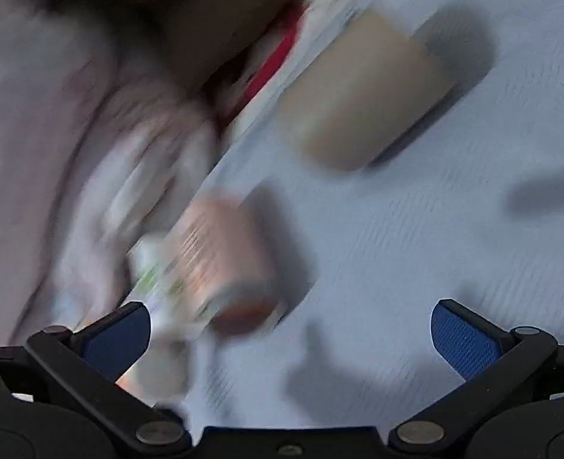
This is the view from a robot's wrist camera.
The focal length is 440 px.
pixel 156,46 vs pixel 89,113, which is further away Pixel 156,46.
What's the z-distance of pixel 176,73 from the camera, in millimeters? 477 mm.
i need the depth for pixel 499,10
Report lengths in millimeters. 252 mm.
